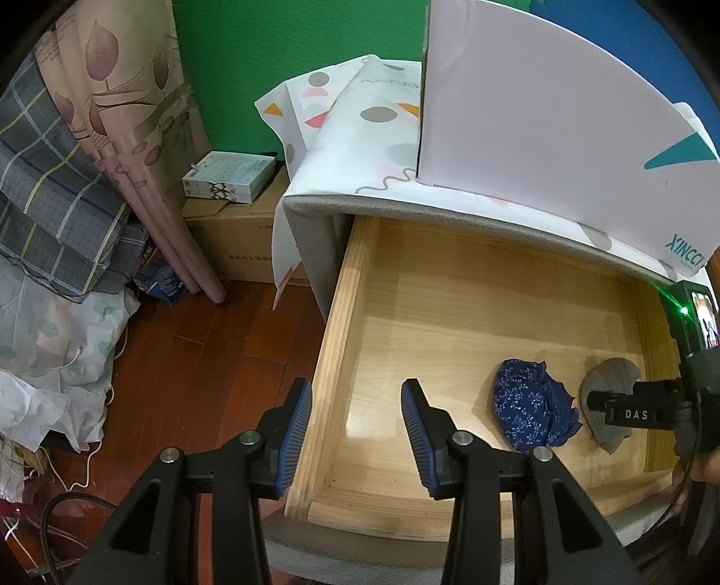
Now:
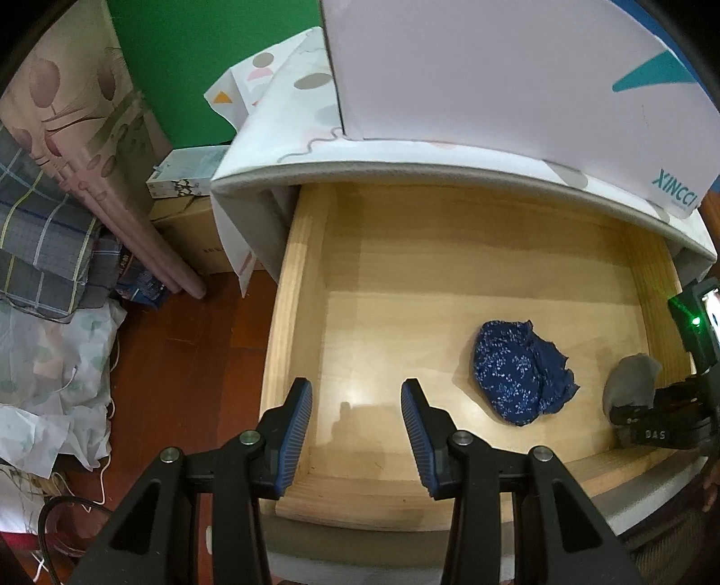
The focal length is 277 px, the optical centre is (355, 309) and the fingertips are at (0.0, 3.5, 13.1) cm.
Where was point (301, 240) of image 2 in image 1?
[356, 265]
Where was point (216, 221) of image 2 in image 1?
[273, 234]
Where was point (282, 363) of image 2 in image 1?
[331, 379]
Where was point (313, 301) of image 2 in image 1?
[356, 323]
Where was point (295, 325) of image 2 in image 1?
[345, 344]
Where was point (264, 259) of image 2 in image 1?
[314, 277]
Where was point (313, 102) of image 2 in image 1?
[383, 138]
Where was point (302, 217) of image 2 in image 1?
[357, 244]
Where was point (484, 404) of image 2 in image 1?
[498, 435]
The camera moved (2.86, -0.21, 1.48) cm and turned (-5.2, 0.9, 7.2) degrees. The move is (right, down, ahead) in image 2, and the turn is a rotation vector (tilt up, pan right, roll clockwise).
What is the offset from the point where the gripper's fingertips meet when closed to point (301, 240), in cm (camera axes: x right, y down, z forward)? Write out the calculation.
Same point in image 1: (356, 265)
Lens distortion: small
Without the rotation = (356, 265) rotated by (5.2, -0.9, -7.2) degrees = (344, 239)
Disparity in x = 344 - 301 = 43 px
Pixels from centre = 344 - 355 = -11 px
Depth = (focal length × move right - pixels from centre × move ahead) / disparity = (277 × 2.86 - (-11) × 1.48) / 43 = (792.22 - (-16.28)) / 43 = 808.5 / 43 = 18.8 cm
Right of the camera ≈ -3.8 cm
Down from the camera ≈ -4.9 cm
Offset = (right, down, depth) - fingertips = (-3.8, -4.9, 18.8) - (0.0, 3.5, 13.1) = (-3.8, -8.4, 5.7) cm
Between the fingers? no
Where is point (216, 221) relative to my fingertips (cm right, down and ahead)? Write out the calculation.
Same point in image 1: (273, 234)
Lens distortion: too large to triangulate
Depth ≈ 17.5 cm
Right of the camera ≈ -10.0 cm
Down from the camera ≈ -6.3 cm
Offset = (right, down, depth) - fingertips = (-10.0, -6.3, 17.5) - (0.0, 3.5, 13.1) = (-10.0, -9.8, 4.4) cm
Between the fingers? no
